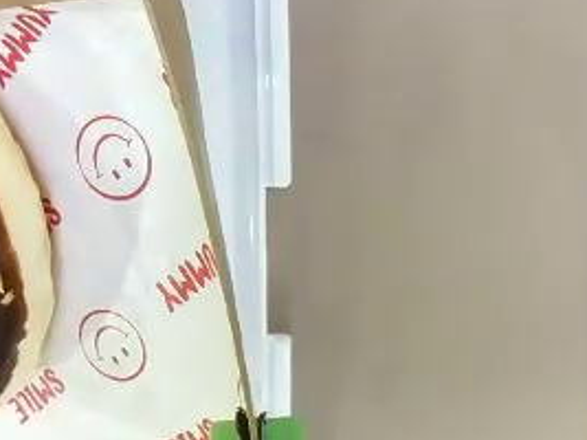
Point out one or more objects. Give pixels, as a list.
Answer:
- cardboard box [84, 214]

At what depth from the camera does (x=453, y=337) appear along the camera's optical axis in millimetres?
535

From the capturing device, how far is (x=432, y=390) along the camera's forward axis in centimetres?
54.8

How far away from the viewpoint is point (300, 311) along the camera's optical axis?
521mm

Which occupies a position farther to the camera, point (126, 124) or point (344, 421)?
point (344, 421)

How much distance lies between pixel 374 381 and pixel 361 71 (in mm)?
213

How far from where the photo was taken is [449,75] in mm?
475

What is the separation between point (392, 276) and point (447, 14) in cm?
17.0

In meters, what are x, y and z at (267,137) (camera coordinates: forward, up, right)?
(0.456, 0.047, -0.015)

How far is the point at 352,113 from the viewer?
47.9cm

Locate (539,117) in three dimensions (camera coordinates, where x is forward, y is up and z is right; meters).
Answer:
(0.486, 0.064, 0.156)

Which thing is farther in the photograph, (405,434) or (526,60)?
(405,434)

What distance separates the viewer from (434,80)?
0.475m

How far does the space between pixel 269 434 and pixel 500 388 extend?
44.3 cm

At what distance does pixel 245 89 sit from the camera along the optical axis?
456 mm

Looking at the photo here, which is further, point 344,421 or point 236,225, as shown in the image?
point 344,421

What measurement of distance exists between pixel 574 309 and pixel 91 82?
0.457 metres

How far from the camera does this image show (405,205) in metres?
0.500
